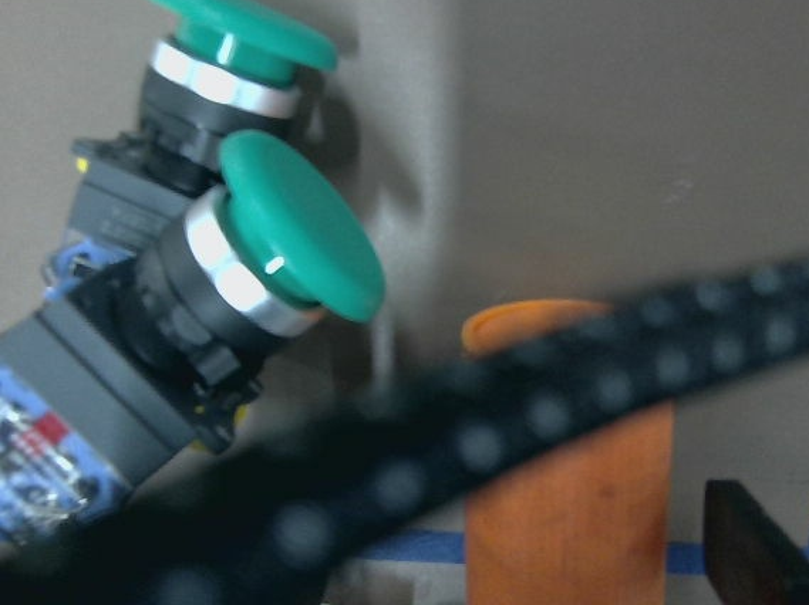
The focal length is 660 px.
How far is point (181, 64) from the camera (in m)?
0.126
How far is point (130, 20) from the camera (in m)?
0.149
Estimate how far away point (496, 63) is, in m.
0.152
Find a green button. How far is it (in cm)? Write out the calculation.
Position in the image: (295, 232)
Endpoints: (220, 149), (370, 316)
Size in the image = √((370 − 220)² + (316 − 149)²) = 224 px
Real size ≈ 3.6 cm
Distance from the camera = focal length × real size / size in the image = 660 × 3.6 / 224 = 10.6 cm
